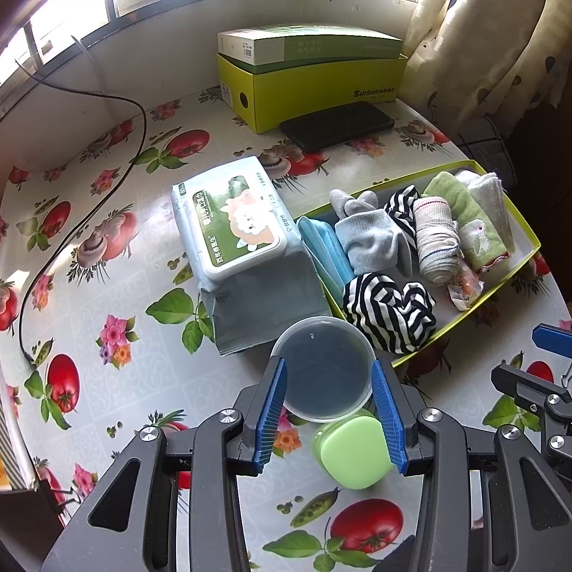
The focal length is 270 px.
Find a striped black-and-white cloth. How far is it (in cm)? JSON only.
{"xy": [398, 320], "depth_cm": 19.5}
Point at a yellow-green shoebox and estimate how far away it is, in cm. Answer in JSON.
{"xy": [263, 100], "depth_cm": 27.4}
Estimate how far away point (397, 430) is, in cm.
7.8
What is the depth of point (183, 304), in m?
0.233
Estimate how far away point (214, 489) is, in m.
0.050
